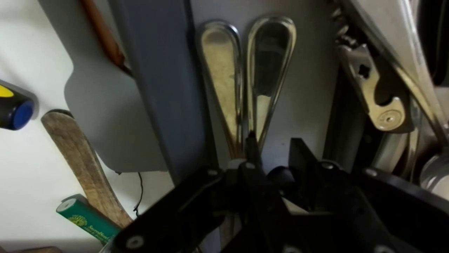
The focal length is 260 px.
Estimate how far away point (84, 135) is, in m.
0.192
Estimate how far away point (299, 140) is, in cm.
16.1
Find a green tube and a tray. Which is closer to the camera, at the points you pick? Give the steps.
Green tube: pixel (89, 219), depth ≈ 24.1 cm
Tray: pixel (172, 88), depth ≈ 12.9 cm
Comparison: 12.9 < 24.1
Answer: tray
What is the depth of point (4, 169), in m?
0.223
